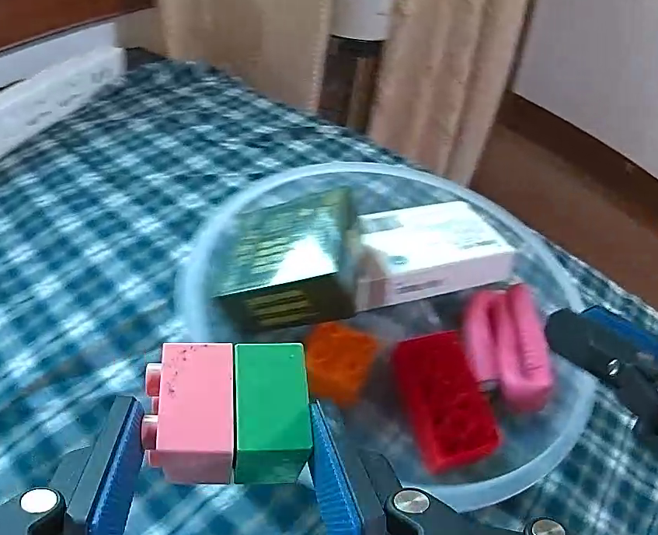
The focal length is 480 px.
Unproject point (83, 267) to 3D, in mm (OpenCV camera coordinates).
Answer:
(-142, 0, 253)

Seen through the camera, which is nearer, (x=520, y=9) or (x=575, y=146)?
(x=520, y=9)

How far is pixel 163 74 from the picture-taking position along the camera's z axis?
0.458m

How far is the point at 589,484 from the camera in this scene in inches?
8.20

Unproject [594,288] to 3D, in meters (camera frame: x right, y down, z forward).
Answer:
(0.201, 0.013, 0.318)

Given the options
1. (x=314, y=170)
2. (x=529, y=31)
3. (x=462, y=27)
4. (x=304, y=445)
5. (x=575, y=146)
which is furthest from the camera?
(x=575, y=146)

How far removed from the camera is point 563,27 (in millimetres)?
2014

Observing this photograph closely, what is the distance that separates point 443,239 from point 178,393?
19.6 centimetres

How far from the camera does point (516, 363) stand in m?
0.237

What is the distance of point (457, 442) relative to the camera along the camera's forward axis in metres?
0.198

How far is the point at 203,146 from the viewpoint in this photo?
14.39 inches

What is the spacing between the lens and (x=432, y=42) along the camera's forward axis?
3.368 ft

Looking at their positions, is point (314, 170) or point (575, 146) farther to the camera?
point (575, 146)

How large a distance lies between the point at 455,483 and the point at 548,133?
2574mm

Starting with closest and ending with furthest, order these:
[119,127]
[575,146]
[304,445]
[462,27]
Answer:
[304,445]
[119,127]
[462,27]
[575,146]

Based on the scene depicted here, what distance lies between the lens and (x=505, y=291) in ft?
0.898

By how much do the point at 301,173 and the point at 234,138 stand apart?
0.112 meters

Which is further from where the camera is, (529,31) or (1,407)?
(529,31)

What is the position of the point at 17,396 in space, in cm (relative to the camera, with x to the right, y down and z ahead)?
(-14.5, 6.2, 18.6)

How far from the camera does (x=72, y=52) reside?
17.95 inches

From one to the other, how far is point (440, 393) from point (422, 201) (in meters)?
0.156

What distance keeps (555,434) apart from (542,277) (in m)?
0.116

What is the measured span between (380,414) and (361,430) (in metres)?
0.013
